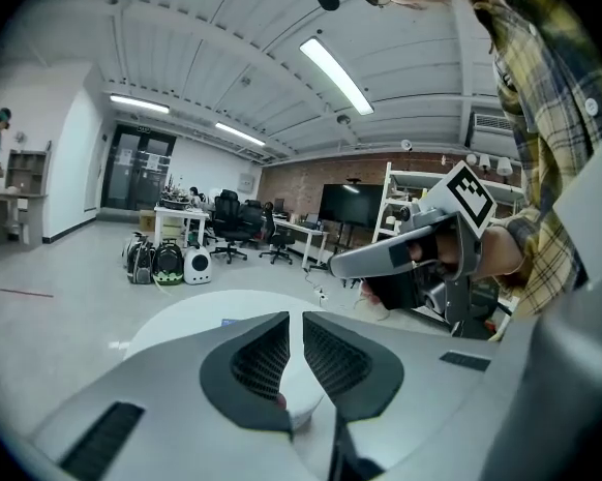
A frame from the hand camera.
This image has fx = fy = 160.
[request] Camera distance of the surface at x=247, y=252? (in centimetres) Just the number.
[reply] 310.5
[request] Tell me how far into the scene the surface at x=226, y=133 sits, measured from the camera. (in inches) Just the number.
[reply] 134.1
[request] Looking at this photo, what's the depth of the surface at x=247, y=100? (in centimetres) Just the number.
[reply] 220.8
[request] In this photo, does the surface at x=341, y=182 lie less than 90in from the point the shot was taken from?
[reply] no
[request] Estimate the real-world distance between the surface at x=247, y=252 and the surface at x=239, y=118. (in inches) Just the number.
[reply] 120.1
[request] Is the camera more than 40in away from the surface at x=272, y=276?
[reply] yes
